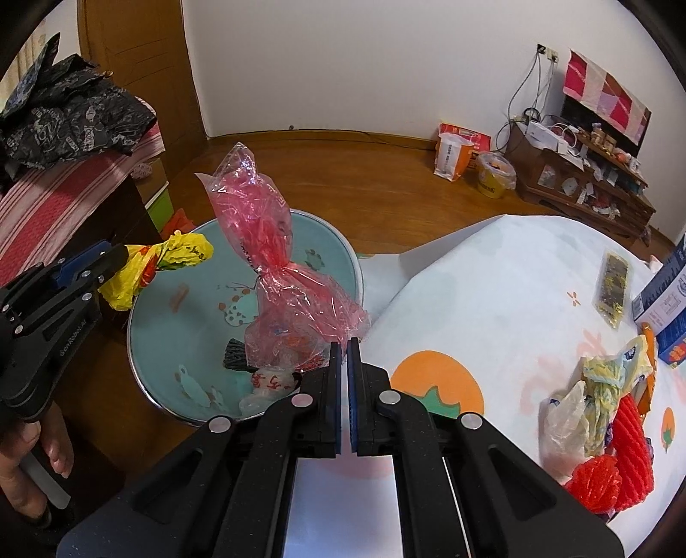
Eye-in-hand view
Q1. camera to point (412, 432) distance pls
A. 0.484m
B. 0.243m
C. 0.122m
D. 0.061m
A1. D.

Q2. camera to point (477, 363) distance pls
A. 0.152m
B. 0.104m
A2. A.

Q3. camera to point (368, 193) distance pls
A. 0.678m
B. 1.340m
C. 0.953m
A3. B.

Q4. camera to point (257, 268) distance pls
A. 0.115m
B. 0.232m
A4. A.

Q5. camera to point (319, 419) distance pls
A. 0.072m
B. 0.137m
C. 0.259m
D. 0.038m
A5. A.

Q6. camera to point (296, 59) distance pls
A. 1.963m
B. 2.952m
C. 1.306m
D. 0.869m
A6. C.

